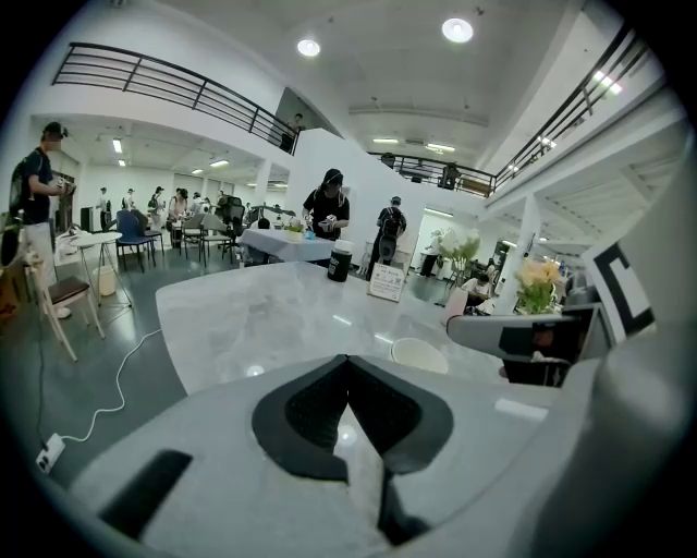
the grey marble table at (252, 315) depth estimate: 315mm
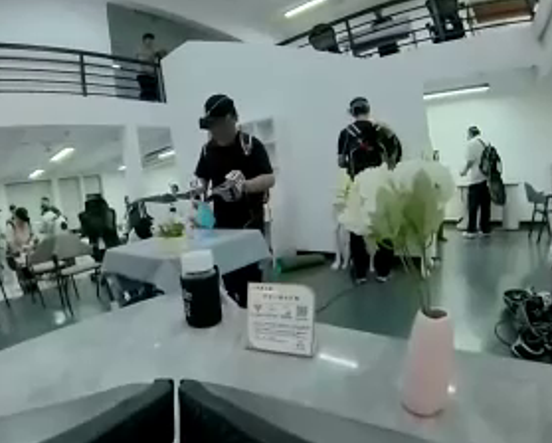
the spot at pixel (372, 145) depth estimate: 2815mm
